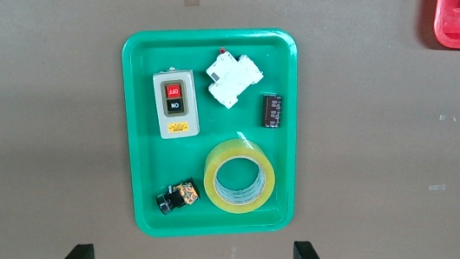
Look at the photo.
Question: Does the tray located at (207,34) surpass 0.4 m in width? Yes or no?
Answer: No.

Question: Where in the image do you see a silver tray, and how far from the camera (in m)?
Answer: I can't tell, because I don't see any silver tray.

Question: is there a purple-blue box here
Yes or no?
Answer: No.

